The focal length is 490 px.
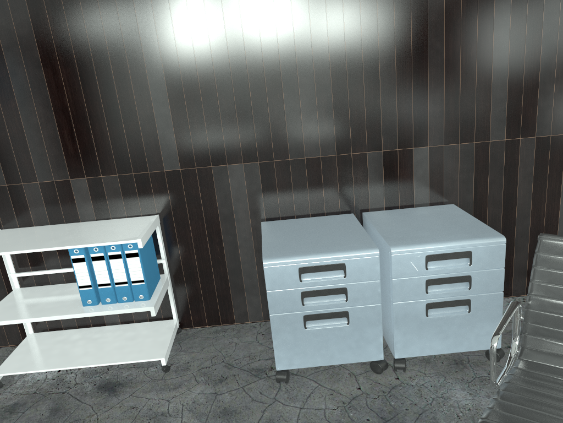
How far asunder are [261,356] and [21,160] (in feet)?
4.88

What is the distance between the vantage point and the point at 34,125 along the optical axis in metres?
2.29

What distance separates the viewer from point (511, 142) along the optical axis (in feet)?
7.96

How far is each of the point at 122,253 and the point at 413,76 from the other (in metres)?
1.57

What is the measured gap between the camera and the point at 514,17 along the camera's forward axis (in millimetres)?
2269

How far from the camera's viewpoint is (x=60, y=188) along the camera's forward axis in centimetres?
238

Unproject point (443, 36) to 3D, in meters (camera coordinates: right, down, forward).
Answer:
(0.76, -0.82, 2.28)

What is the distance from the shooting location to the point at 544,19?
2276 millimetres

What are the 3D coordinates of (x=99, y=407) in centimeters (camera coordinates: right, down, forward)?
(-78, 84, 209)

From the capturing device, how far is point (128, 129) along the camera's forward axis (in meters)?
2.32

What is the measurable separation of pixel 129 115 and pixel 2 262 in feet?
3.36

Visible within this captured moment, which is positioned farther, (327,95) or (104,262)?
(327,95)

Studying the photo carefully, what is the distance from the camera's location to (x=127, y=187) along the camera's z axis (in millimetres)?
2401

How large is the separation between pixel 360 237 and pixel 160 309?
1.20 meters

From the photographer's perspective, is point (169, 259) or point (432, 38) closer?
point (432, 38)

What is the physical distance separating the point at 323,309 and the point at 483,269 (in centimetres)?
68

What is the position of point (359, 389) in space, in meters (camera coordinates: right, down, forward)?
(0.33, 0.75, 2.06)

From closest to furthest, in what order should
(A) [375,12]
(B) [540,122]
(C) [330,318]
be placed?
(C) [330,318] < (A) [375,12] < (B) [540,122]

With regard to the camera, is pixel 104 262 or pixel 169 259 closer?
pixel 104 262

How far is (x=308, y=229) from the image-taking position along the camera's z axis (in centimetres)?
227

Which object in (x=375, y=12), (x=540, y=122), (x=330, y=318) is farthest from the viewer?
(x=540, y=122)

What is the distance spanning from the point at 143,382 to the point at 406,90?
184 centimetres

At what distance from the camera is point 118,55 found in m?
2.23
